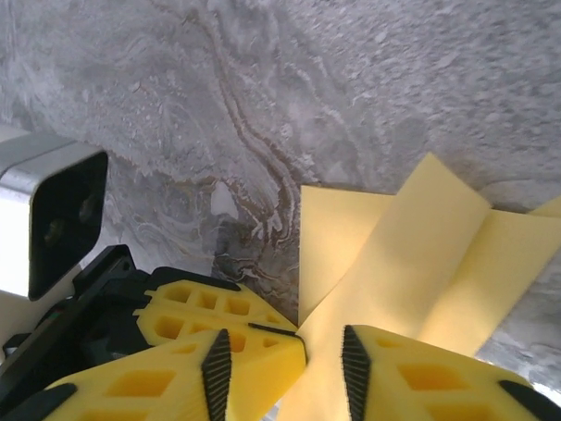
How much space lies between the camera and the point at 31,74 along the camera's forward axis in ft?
1.207

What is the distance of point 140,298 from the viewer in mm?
141

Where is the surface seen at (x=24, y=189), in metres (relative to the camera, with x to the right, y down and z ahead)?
(-0.071, -0.006, 0.099)

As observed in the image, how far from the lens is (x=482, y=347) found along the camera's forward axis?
0.104 meters

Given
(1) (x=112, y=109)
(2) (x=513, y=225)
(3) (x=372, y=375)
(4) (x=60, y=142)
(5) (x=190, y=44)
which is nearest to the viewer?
(3) (x=372, y=375)

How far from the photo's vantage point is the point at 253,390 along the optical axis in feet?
0.415

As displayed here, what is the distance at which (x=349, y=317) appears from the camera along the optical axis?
0.423 ft

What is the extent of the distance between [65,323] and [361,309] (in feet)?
0.345

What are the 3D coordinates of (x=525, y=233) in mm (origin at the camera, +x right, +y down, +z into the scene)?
(63, 6, 92)

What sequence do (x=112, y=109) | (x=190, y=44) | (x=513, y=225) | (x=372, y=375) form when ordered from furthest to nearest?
(x=112, y=109) → (x=190, y=44) → (x=513, y=225) → (x=372, y=375)

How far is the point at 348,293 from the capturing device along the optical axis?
12.9 cm

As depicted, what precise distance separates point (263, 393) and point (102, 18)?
0.825ft

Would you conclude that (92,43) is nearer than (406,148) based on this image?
No

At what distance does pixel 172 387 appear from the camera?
0.063 metres

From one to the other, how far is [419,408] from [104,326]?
0.380 feet

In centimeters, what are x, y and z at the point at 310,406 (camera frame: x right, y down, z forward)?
(1.2, 7.9, 14.5)

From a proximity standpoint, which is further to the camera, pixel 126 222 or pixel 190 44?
pixel 126 222

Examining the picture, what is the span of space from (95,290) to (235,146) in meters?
0.085

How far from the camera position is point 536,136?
0.289ft

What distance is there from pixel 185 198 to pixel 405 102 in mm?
132

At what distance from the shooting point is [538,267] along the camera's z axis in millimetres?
92

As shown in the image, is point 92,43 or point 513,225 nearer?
point 513,225

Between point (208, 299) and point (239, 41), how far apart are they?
0.366 feet
